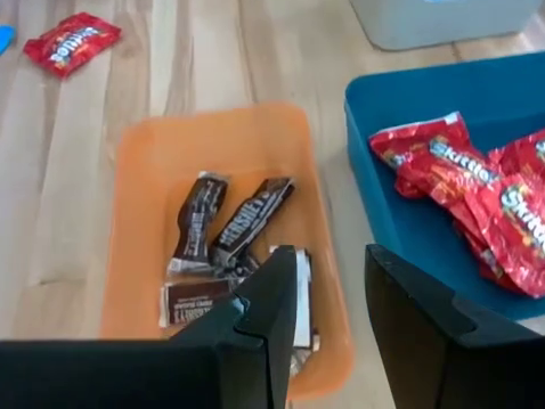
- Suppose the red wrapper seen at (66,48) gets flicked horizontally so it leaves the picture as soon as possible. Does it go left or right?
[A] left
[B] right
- [A]
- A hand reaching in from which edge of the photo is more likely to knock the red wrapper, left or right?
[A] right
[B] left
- [B]
